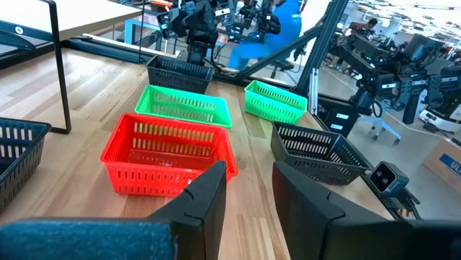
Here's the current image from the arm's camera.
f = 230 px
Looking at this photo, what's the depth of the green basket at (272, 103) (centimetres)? About 56 cm from the camera.
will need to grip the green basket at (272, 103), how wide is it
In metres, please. Just about 0.14 m.
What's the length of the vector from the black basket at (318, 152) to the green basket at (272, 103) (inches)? Somewhere around 6 in.
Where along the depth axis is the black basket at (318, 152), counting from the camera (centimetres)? It's roughly 49 cm from the lens.
